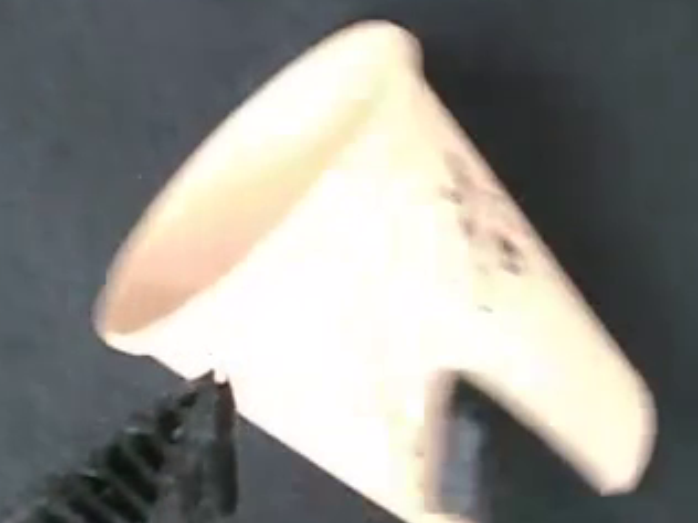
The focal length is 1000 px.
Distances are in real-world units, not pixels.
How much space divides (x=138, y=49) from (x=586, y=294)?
0.112 meters

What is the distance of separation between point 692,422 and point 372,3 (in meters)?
0.123

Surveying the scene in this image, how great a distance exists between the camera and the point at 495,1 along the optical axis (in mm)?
206

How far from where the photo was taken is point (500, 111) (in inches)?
8.40

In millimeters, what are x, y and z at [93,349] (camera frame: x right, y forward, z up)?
(-58, 226, -20)

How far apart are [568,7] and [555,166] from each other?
1.30 inches

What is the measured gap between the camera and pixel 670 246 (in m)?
0.225

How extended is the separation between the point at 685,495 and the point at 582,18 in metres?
0.118

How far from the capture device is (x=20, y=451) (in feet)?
0.763

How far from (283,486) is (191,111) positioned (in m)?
0.093

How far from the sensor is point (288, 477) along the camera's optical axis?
0.786 feet

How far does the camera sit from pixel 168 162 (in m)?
0.213

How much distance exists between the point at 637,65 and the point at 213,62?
0.288ft

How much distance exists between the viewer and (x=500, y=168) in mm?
217

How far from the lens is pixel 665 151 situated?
0.218 meters

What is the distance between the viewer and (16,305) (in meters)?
0.221

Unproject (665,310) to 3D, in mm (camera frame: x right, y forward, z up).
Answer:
(71, 230, -11)

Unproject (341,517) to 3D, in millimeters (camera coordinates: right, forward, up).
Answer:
(-2, 244, -62)
